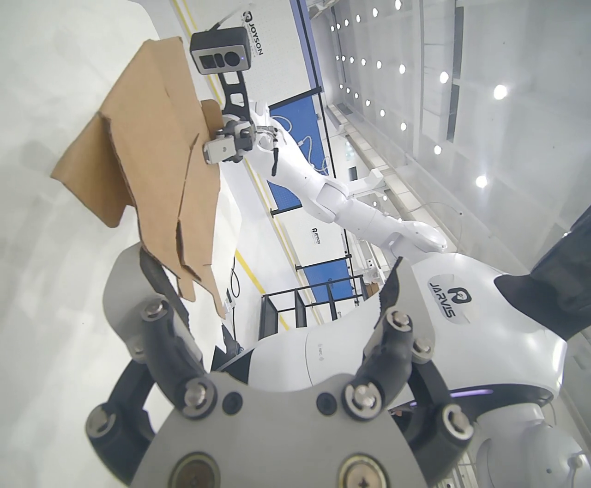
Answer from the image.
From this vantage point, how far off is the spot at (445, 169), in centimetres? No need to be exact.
~422 cm.
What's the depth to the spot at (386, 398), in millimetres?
~59 mm.
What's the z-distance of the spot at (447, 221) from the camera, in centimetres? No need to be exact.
~449 cm.
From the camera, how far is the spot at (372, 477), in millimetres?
~44 mm.
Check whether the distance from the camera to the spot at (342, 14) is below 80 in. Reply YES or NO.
NO.
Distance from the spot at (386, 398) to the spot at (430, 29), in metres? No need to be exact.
~5.68 m.
